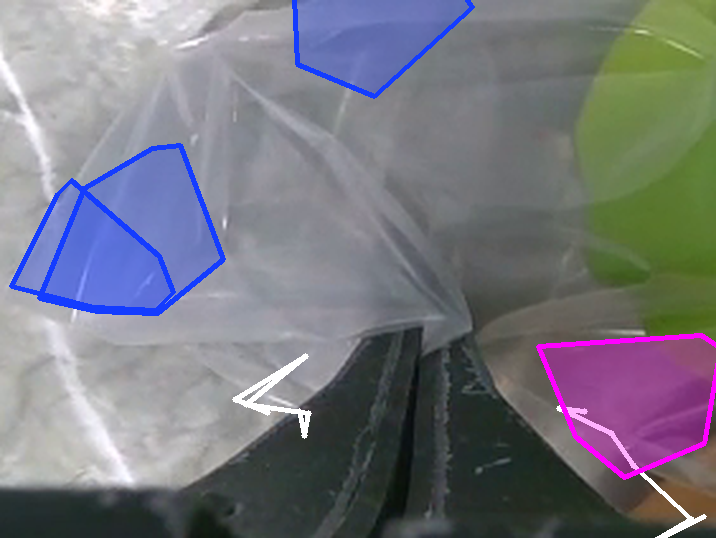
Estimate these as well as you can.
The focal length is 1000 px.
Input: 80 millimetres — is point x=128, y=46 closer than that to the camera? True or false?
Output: False
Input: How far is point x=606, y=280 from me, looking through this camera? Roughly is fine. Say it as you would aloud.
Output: One hundred fifty-one millimetres
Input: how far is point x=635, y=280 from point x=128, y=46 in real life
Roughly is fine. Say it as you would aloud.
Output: Eighty-two millimetres
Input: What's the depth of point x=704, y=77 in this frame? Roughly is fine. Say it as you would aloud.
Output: One hundred thirty-four millimetres
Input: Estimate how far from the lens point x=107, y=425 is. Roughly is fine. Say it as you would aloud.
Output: One hundred sixty-six millimetres
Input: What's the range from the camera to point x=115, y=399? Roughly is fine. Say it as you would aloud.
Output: One hundred sixty-four millimetres
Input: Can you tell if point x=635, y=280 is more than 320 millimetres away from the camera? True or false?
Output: False
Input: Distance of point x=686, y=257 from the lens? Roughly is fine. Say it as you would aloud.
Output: One hundred forty-seven millimetres
